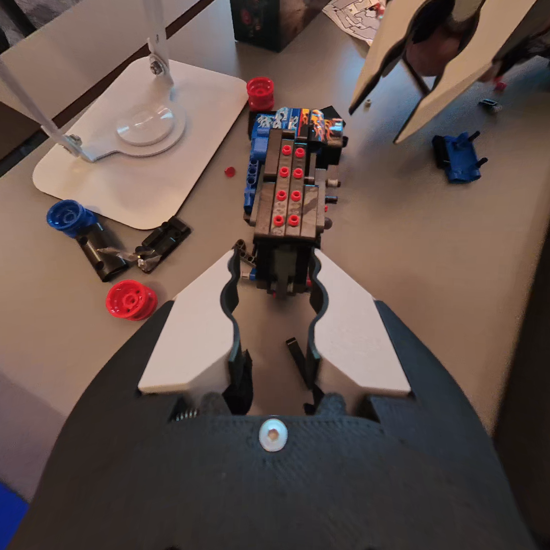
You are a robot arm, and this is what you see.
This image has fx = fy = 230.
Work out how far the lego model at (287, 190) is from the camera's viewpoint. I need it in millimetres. Depth: 140 mm.
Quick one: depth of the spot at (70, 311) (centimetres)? Its depth is about 19.9 cm.
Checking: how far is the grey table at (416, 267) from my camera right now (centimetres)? Approximately 20.6 cm.
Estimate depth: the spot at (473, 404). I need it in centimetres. It's 17.1 cm away.
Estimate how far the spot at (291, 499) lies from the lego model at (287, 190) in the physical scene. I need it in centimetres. Approximately 13.5 cm.
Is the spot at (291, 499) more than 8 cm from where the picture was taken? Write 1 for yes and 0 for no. 0
